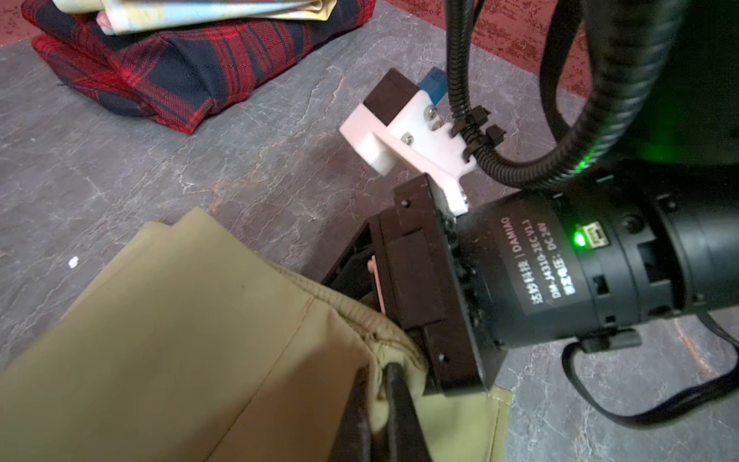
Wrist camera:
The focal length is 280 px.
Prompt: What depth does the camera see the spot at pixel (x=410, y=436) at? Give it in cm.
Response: 6.6

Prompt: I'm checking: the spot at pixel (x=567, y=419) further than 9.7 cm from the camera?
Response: Yes

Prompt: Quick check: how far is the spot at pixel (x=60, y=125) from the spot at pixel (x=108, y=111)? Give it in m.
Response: 0.035

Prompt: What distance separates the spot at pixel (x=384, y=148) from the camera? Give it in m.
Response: 0.148

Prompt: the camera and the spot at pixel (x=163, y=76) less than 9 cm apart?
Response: No

